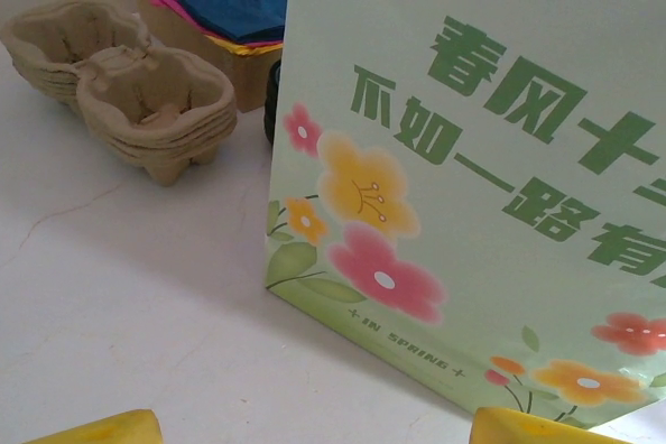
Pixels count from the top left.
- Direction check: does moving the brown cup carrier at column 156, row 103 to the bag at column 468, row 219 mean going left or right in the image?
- Right
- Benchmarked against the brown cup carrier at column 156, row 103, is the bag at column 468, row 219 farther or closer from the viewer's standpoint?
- Closer
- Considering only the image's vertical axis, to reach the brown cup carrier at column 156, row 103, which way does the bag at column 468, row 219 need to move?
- Up
